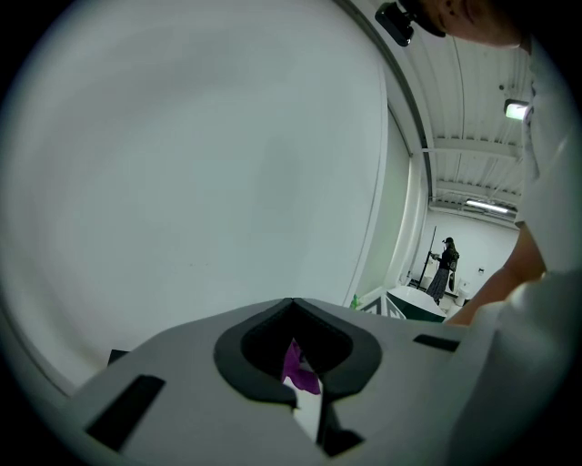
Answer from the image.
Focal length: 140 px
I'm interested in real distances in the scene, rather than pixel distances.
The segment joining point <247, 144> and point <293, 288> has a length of 405 millimeters.
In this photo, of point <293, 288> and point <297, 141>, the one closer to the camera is point <297, 141>.
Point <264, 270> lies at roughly 337 millimeters from the camera.
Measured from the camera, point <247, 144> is 250 millimeters away.
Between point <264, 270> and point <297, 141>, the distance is 344 millimeters.
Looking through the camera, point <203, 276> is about 251 millimeters away.
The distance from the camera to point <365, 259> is 703 millimeters.
